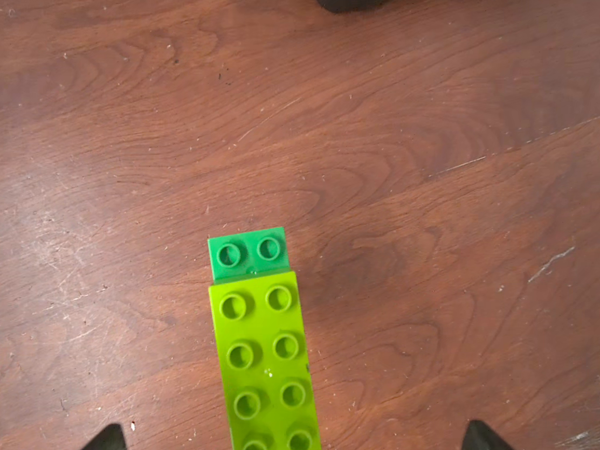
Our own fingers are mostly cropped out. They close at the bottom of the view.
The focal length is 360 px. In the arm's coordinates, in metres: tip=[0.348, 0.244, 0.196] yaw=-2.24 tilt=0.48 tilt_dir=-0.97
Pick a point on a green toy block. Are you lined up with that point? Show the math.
Green toy block: pixel (264, 368)
Where the gripper would land: (284, 389)
Error right in the image ~ -0.007 m
Error up in the image ~ 0.007 m
Image right, in the arm's axes = (cos(yaw), sin(yaw)) = (cos(-2.24), sin(-2.24)) = (-0.620, -0.784)
Image up, in the arm's axes = (-sin(yaw), cos(yaw)) = (0.784, -0.620)
Move = error right * image right + error up * image up = -0.007 * (-0.620, -0.784) + 0.007 * (0.784, -0.620) = (0.010, 0.001) m
Goal = tip + move = (0.348, 0.244) + (0.010, 0.001) = (0.358, 0.245) m
Length of the move = sqrt(0.010**2 + 0.001**2) = 0.010 m
Lined up (within 0.02 m)? 0.010 < 0.02, so yes
